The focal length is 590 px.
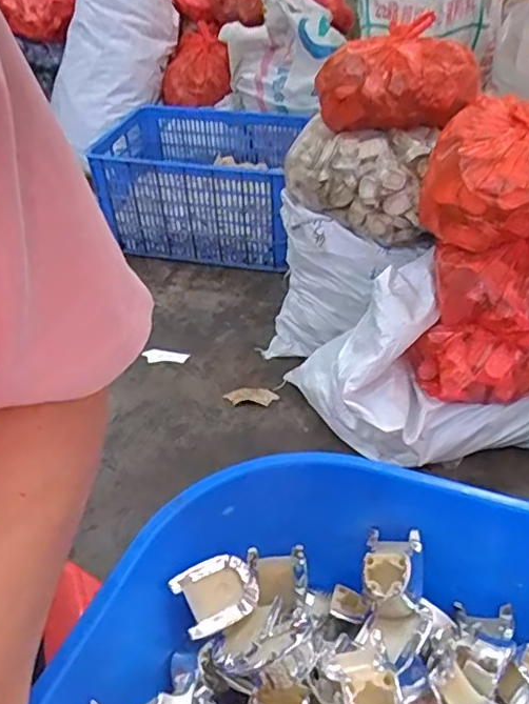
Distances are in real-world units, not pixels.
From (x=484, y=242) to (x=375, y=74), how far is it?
0.384 metres

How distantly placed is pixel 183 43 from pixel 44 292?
2.228 metres

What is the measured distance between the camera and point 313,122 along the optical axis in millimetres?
1353

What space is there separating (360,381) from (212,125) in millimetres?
1211

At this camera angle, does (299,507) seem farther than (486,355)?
No

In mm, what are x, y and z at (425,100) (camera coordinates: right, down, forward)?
(299, -467, 1120)

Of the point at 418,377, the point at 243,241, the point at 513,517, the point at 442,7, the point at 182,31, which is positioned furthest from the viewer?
the point at 182,31

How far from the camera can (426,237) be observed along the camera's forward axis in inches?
47.07

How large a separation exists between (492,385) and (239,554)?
0.811m

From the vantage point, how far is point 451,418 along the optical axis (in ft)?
3.646

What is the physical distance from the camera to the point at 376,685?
0.293m

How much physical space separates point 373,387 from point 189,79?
1.530m

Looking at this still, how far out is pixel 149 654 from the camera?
1.126ft

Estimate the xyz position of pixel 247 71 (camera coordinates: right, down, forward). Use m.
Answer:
(-0.057, -0.931, 2.014)

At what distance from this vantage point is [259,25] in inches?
80.36

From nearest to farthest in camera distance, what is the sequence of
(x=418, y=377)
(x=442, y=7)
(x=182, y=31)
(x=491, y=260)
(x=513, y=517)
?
(x=513, y=517), (x=491, y=260), (x=418, y=377), (x=442, y=7), (x=182, y=31)

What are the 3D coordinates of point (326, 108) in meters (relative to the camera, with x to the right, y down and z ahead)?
(0.126, -0.495, 1.231)

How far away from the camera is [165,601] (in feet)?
1.168

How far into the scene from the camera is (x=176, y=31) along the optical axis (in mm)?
2181

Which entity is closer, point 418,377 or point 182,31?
point 418,377

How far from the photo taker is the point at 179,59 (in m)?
2.157

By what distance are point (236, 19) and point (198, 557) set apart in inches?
83.18

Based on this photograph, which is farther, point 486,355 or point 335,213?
point 335,213
